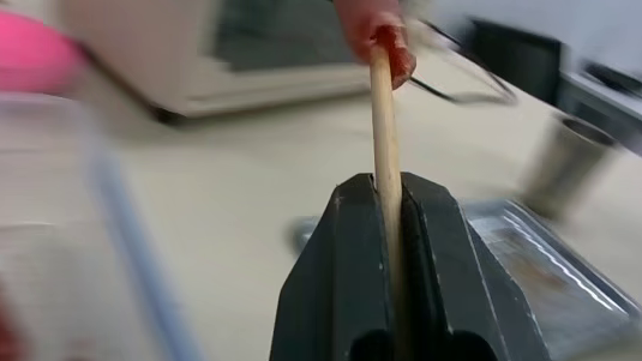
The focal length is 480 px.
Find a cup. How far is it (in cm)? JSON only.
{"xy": [575, 149], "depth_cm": 41.2}
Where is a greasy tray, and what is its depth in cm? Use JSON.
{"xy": [583, 313], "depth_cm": 31.9}
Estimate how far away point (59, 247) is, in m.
0.235
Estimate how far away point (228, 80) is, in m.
0.360
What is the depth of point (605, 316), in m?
0.327
